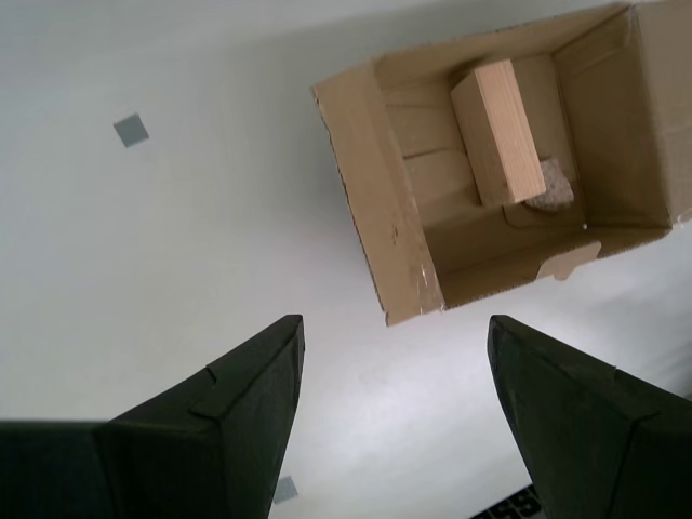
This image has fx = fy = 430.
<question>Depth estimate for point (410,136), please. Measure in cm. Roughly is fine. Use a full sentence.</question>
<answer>From where the picture was taken, point (410,136) is about 42 cm away.</answer>
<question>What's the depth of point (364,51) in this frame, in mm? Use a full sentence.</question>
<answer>Measured from the camera, point (364,51) is 410 mm away.</answer>
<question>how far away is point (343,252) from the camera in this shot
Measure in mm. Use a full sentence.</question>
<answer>The distance from the camera to point (343,252) is 420 mm.</answer>
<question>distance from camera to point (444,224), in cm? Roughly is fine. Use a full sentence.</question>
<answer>The distance from the camera to point (444,224) is 44 cm.</answer>
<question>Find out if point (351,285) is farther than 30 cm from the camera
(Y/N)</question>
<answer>Y</answer>
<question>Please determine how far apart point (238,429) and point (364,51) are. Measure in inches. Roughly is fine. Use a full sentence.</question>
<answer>The actual distance between point (238,429) and point (364,51) is close to 16 in.</answer>
